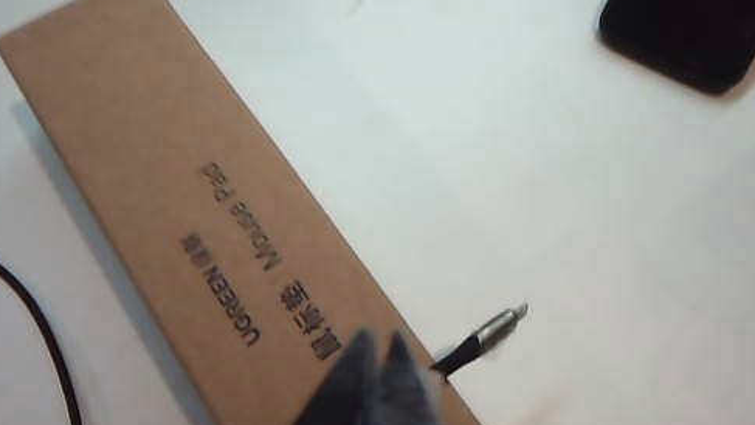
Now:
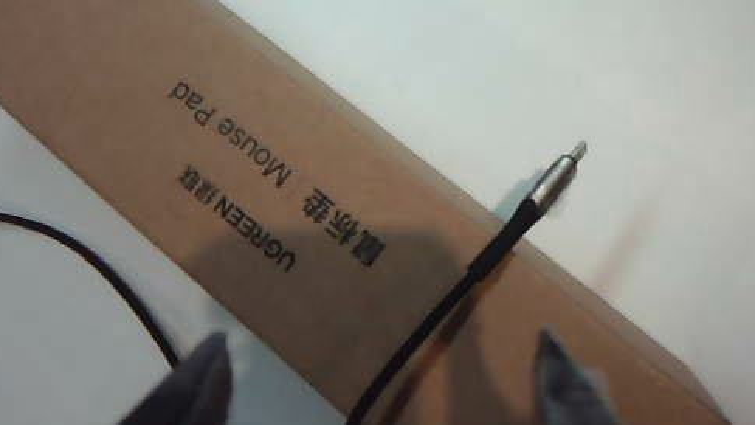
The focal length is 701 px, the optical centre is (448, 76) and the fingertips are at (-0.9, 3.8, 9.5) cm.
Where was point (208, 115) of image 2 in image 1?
[226, 195]
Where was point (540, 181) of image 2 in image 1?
[486, 324]
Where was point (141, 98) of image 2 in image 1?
[176, 167]
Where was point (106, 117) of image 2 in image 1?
[139, 173]
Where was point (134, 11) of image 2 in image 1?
[194, 98]
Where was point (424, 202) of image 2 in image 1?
[385, 316]
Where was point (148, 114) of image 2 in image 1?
[176, 180]
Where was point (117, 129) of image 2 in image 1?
[144, 185]
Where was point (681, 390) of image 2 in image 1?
out of view
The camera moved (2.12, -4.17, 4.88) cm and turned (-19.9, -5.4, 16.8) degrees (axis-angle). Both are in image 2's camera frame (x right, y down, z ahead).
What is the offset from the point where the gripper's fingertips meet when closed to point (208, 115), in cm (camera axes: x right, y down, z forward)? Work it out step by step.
Match in image 1: (226, 195)
Lens distortion: small
Corrected for the turn = (226, 195) rotated by (19.9, 5.4, -16.8) degrees = (306, 0)
Parallax in y = 0 - 115 = -115 px
Pixels from centre = 0 - 76 = -76 px
Depth = (focal length * move down - pixels from centre * move ahead) / parallax = (701 * (-4.17) - (-76) * 4.88) / (-115) = (-2923.17 - (-370.88)) / (-115) = -2552.29 / (-115) = 22.2 cm
Right of the camera = (x - centre x) * depth / focal length = (208 - 448) * 22.2 / 701 = -7.6 cm
Down from the camera = (y - centre y) * depth / focal length = (115 - 76) * 22.2 / 701 = 1.2 cm
From the fingertips = (right, down, depth) - fingertips = (-7.6, 1.2, 22.2) - (-0.9, 3.8, 9.5) = (-6.7, -2.6, 12.7) cm
Between the fingers? no
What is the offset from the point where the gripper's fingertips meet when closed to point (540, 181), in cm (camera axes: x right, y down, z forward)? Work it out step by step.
Match in image 1: (486, 324)
Lens distortion: small
Corrected for the turn = (486, 324) rotated by (19.9, 5.4, -16.8) degrees = (581, 46)
Parallax in y = 46 - 181 = -135 px
Pixels from centre = 46 - 76 = -30 px
Depth = (focal length * move down - pixels from centre * move ahead) / parallax = (701 * (-4.17) - (-30) * 4.88) / (-135) = (-2923.17 - (-146.4)) / (-135) = -2776.77 / (-135) = 20.6 cm
Right of the camera = (x - centre x) * depth / focal length = (540 - 448) * 20.6 / 701 = 2.7 cm
Down from the camera = (y - centre y) * depth / focal length = (181 - 76) * 20.6 / 701 = 3.1 cm
From the fingertips = (right, down, depth) - fingertips = (2.7, 3.1, 20.6) - (-0.9, 3.8, 9.5) = (3.6, -0.7, 11.1) cm
Between the fingers? no
